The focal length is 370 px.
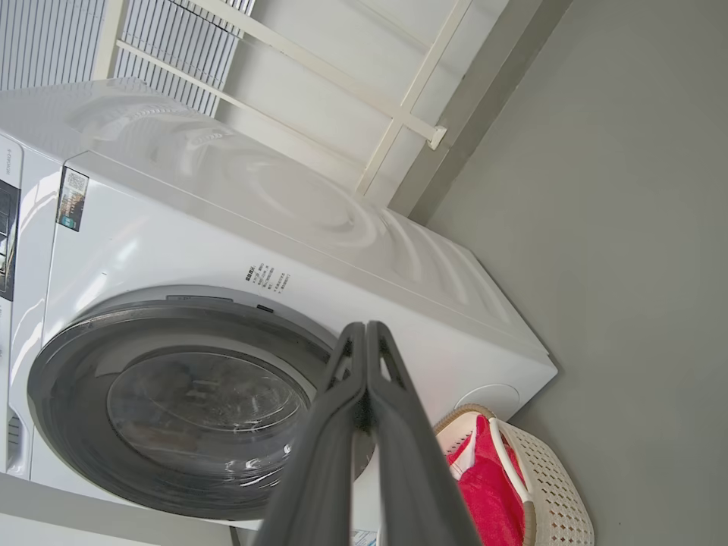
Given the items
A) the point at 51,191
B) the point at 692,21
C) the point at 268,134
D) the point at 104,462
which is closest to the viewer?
the point at 51,191

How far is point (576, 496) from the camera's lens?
1.599 feet

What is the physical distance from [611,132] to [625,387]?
1.768 ft

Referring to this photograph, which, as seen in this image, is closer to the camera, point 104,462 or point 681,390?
point 681,390

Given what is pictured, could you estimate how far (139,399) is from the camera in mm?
532

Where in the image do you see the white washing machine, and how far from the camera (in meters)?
[189,220], 0.425 meters

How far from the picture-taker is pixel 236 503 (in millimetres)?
627

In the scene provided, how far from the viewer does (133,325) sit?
417 mm

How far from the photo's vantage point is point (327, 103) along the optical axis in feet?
4.433

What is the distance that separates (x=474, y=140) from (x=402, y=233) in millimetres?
674

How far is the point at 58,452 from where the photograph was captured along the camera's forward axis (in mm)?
506

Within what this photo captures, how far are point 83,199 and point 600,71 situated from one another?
1.073 meters

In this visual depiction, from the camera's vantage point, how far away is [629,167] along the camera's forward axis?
0.708 m

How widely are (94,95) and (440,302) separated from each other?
64.4 centimetres

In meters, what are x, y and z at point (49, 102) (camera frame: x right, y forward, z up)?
(-0.422, 0.492, 0.230)

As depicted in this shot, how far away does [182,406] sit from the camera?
559 mm

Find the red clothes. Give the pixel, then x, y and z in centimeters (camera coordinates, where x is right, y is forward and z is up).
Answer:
(491, 501), at (18.0, 50.0, -32.3)

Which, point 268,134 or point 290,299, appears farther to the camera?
point 268,134

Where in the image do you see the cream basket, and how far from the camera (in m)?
(551, 501), 0.442 m

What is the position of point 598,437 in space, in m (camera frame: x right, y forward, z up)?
(0.347, 0.533, -0.244)
